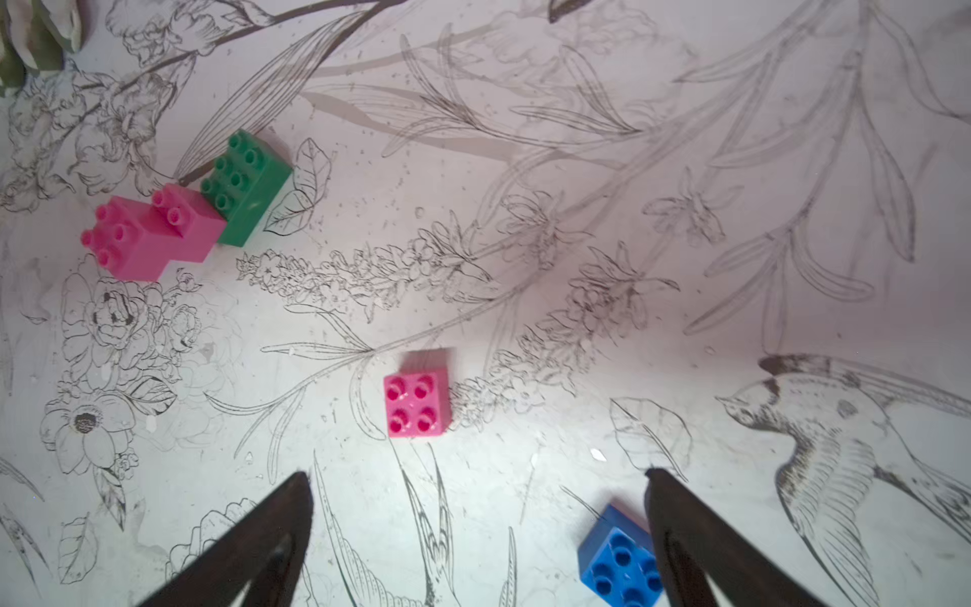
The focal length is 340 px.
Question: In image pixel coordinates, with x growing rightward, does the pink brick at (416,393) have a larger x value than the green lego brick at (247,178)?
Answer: Yes

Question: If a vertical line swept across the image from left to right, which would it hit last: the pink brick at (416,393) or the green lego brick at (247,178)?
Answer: The pink brick

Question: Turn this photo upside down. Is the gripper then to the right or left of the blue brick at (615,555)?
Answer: Right

